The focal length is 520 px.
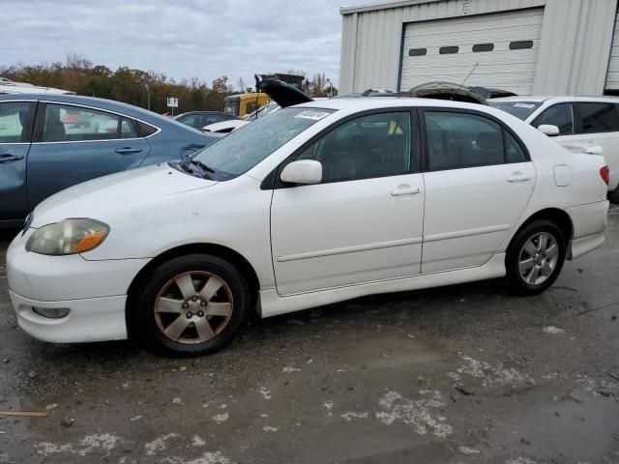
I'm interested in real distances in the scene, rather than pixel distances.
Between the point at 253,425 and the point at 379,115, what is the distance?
2.15 m

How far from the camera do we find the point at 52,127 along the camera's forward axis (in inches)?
194

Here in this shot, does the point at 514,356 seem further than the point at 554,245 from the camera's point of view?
No

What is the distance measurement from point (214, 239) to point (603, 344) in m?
2.65

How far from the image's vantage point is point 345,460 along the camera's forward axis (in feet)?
7.41

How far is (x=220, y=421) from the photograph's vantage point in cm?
250

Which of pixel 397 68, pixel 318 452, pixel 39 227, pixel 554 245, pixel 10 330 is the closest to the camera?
pixel 318 452

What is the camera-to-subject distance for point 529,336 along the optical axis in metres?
3.52

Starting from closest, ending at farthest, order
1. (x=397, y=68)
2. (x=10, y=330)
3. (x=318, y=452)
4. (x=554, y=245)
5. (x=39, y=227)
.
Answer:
1. (x=318, y=452)
2. (x=39, y=227)
3. (x=10, y=330)
4. (x=554, y=245)
5. (x=397, y=68)

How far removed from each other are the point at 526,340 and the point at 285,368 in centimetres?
166

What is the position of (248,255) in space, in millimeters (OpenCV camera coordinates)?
(-361, 139, 3033)

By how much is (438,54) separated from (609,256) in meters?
8.44

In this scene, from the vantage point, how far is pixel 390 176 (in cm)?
342

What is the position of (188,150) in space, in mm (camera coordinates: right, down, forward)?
(-1244, -838, 5289)

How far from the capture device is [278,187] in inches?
122

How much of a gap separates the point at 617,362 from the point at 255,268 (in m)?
2.31

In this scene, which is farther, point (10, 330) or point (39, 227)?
point (10, 330)

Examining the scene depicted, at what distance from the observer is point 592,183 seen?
4.18 meters

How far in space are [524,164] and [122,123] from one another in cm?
374

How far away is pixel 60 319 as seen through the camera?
2781mm

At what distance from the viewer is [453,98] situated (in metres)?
5.66

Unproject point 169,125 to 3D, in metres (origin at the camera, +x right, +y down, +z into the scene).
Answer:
(-1.45, -1.11, 5.35)
